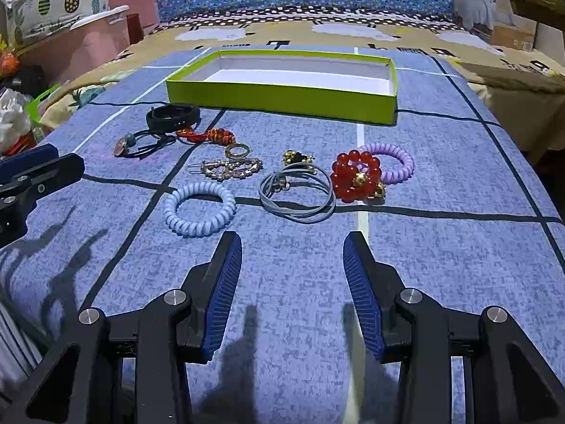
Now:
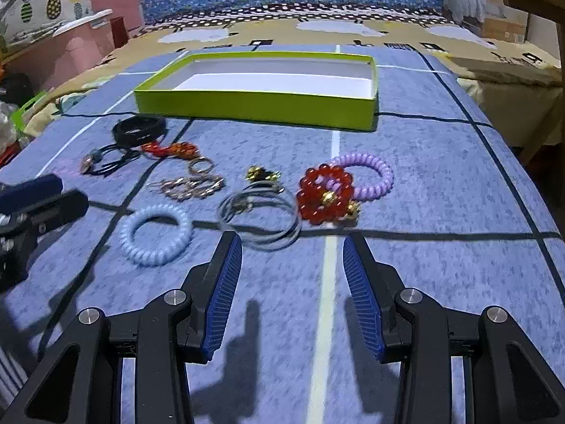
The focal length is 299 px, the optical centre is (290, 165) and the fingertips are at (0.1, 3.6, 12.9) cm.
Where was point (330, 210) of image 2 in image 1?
[361, 189]
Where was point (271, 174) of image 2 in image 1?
[306, 158]
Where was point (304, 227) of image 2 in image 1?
[338, 204]
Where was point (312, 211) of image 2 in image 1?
[345, 189]
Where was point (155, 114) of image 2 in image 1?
[188, 103]
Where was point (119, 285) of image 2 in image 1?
[165, 254]
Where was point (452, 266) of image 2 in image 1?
[467, 240]
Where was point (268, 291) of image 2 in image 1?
[311, 257]
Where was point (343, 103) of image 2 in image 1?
[367, 98]
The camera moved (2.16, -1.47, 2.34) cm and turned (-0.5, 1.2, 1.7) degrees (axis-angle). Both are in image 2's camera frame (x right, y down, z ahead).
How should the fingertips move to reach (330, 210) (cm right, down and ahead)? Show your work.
In image 1: (361, 189)
Lens distortion: small
Without the rotation = (361, 189) rotated by (0.5, -1.2, -1.7) degrees = (355, 184)
Parallax in y = 184 - 210 = -26 px
Pixels from centre = 184 - 165 = 19 px
Depth = (focal length * move down - pixels from centre * move ahead) / parallax = (299 * (-1.47) - 19 * 2.34) / (-26) = (-439.53 - 44.46) / (-26) = -483.99 / (-26) = 18.6 cm
Right of the camera = (x - centre x) * depth / focal length = (330 - 290) * 18.6 / 299 = 2.5 cm
Down from the camera = (y - centre y) * depth / focal length = (210 - 165) * 18.6 / 299 = 2.8 cm
Offset = (right, down, depth) - fingertips = (2.5, 2.8, 18.6) - (0.1, 3.6, 12.9) = (2.4, -0.8, 5.7) cm
Would closing now pinch that exact spot? no
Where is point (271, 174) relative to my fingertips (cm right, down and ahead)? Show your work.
In image 1: (306, 158)
Lens distortion: small
Without the rotation = (306, 158) rotated by (0.5, -1.2, -1.7) degrees = (299, 155)
Parallax in x = 299 - 271 = 28 px
Pixels from centre = 299 - 290 = 9 px
Depth = (focal length * move right - pixels from centre * move ahead) / parallax = (299 * 2.16 - 9 * 2.34) / 28 = (645.84 - 21.06) / 28 = 624.78 / 28 = 22.3 cm
Right of the camera = (x - centre x) * depth / focal length = (271 - 290) * 22.3 / 299 = -1.4 cm
Down from the camera = (y - centre y) * depth / focal length = (174 - 165) * 22.3 / 299 = 0.7 cm
Offset = (right, down, depth) - fingertips = (-1.4, 0.7, 22.3) - (0.1, 3.6, 12.9) = (-1.5, -2.9, 9.4) cm
Would closing now pinch that exact spot? no
